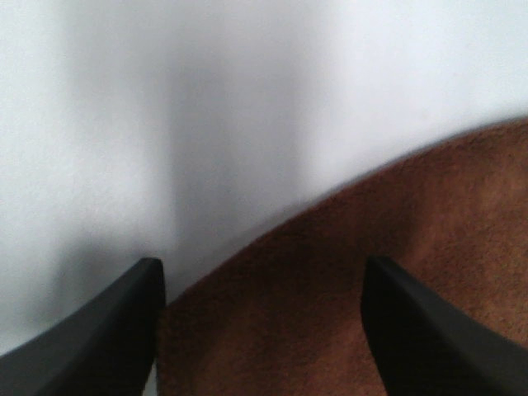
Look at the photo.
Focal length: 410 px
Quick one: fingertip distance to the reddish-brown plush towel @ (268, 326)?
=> 0.016 meters
